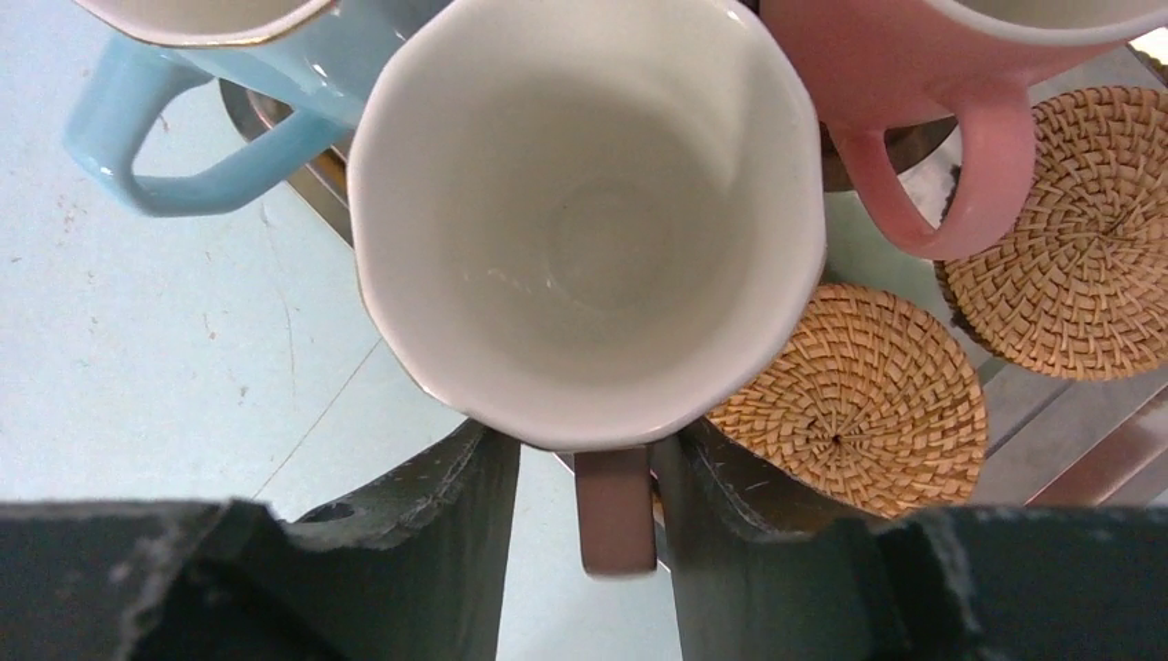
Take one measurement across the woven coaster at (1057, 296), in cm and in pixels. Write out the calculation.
Actual size ≈ 9.3 cm
Opposite edges: (1052, 99), (1052, 375)
Apparent size = 375 − 99 = 276 px
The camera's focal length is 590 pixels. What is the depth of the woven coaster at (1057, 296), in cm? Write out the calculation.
Depth = focal length × actual size ÷ apparent size = 590 × 9.3 ÷ 276 = 19.9 cm
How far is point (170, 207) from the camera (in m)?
0.137
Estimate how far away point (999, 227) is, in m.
0.120
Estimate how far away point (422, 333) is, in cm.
10.0
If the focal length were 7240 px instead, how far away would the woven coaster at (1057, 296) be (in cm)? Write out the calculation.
Depth = focal length × actual size ÷ apparent size = 7240 × 9.3 ÷ 276 = 244.0 cm
